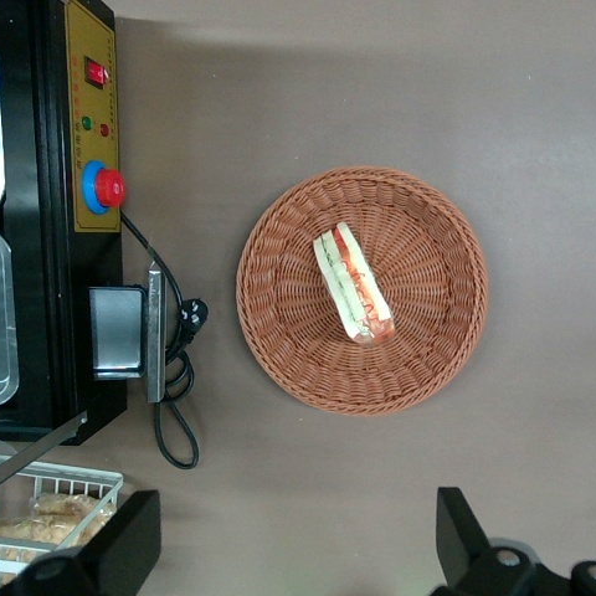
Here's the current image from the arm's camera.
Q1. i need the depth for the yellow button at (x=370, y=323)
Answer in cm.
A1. can't see any yellow button

